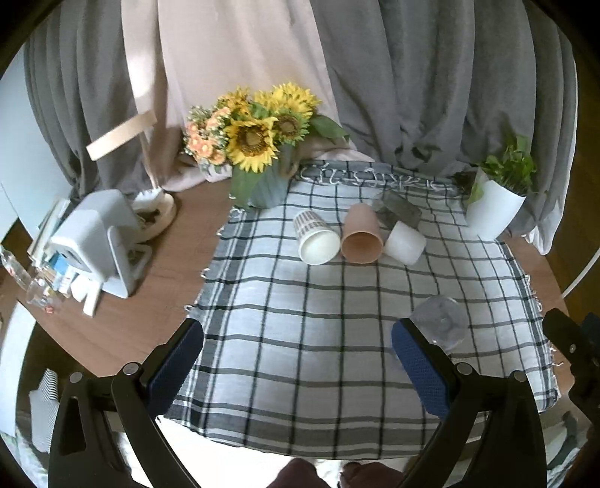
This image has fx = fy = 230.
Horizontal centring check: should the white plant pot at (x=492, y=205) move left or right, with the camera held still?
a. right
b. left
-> b. left
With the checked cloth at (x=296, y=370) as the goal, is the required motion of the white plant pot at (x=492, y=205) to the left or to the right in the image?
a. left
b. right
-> a. left
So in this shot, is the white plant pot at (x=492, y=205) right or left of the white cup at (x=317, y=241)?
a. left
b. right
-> b. right
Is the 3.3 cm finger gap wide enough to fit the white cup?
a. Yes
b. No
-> b. No
